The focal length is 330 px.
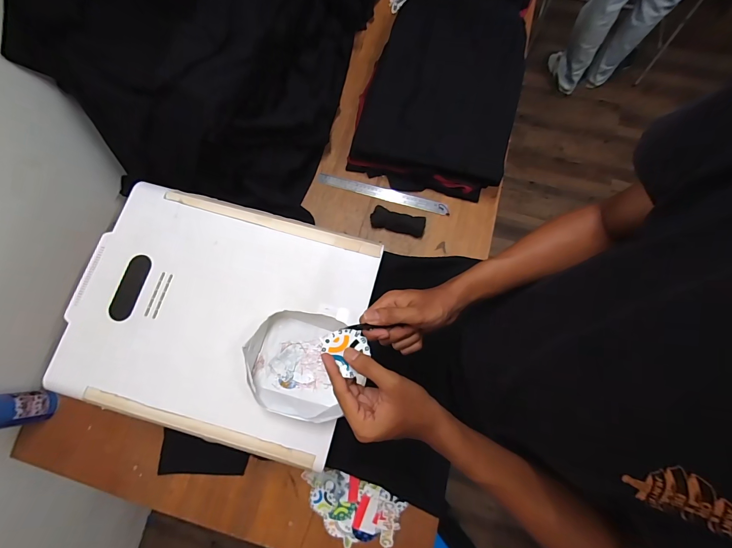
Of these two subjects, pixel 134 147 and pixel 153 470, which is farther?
pixel 153 470

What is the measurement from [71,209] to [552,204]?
1.823 metres

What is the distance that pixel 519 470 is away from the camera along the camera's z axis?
0.352m

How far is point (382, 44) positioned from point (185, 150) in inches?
24.29

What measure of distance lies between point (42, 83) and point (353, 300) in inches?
27.28

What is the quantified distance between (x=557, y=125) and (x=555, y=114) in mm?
64

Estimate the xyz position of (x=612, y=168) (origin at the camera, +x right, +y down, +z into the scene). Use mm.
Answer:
(1262, -538, 1692)

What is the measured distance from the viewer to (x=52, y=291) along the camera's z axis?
2.273ft

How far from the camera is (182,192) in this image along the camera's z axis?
0.654 metres

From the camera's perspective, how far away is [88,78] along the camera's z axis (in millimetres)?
562

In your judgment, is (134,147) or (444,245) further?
(444,245)

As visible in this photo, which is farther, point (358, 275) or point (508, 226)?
point (508, 226)

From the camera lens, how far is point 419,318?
1.300ft

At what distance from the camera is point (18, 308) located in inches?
25.73

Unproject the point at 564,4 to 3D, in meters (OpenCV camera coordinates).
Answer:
(1.096, -1.488, 1.827)

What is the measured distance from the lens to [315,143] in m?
0.755

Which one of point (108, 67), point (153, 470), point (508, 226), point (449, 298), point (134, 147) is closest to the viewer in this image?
point (449, 298)

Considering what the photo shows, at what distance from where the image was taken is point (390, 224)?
0.780 meters

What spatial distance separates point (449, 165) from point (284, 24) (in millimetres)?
446

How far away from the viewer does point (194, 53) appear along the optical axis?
0.557 m

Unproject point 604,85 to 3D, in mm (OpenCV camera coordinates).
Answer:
(1301, -1032, 1805)

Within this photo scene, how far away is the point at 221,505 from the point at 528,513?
602 millimetres

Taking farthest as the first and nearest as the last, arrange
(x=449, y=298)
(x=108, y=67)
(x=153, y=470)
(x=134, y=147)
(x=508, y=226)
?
(x=508, y=226) > (x=153, y=470) > (x=134, y=147) > (x=108, y=67) > (x=449, y=298)
